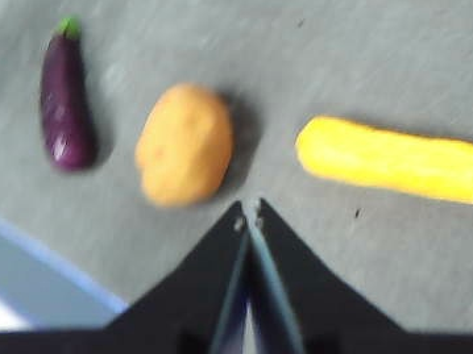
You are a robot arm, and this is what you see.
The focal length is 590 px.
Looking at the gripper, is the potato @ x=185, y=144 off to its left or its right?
Left
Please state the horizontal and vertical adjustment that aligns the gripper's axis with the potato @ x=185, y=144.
1.7 inches to the left / 3.9 inches down
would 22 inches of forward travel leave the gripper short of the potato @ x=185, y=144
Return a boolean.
False
